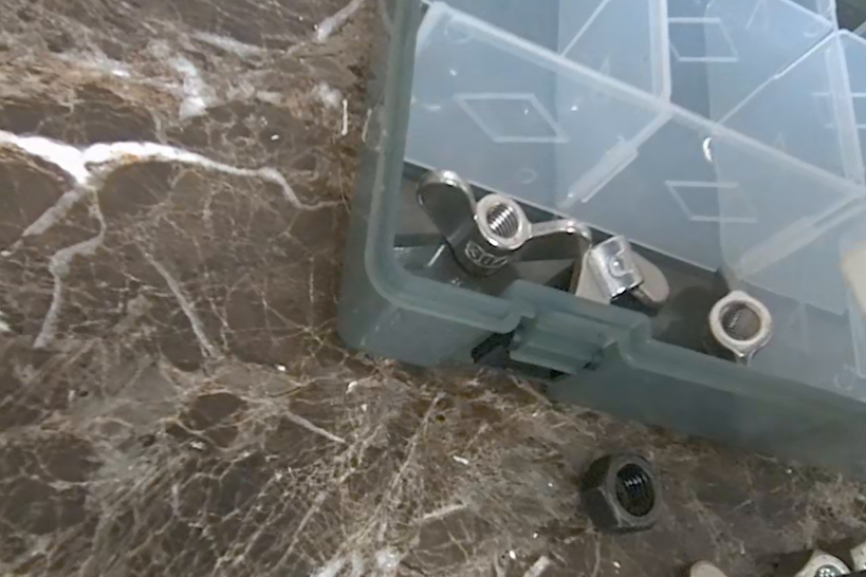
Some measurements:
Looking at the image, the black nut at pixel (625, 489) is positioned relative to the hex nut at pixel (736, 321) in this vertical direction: down.
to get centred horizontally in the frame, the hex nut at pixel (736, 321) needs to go left.
